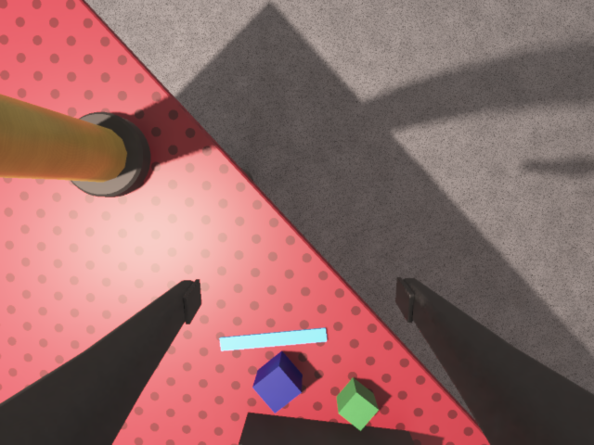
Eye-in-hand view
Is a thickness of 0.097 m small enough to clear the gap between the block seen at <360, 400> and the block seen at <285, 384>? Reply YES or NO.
NO

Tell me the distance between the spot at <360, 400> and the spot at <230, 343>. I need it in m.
0.153

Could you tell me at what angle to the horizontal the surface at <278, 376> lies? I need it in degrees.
1

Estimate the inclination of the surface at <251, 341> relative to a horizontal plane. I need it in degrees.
0

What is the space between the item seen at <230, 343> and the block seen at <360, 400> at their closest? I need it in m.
0.052

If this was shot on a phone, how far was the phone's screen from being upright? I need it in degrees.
85

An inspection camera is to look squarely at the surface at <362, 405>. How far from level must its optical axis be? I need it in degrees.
89

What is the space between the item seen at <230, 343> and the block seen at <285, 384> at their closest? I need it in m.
0.007

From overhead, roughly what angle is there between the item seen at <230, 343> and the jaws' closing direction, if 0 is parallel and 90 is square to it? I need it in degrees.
6

